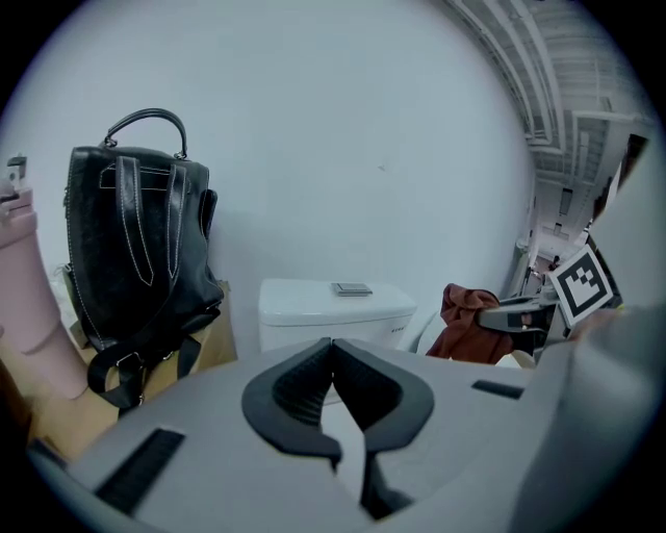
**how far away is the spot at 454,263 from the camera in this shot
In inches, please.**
The spot at 454,263 sits about 27.9 inches away.

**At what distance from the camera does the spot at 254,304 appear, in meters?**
I'd say 0.429 meters.

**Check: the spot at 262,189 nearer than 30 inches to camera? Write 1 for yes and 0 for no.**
1

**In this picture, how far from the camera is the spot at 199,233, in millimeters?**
It's roughly 243 millimeters from the lens.

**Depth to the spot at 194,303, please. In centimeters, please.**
It's 22.2 centimeters away.

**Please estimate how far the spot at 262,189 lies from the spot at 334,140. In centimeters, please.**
That's roughly 23.1 centimeters.

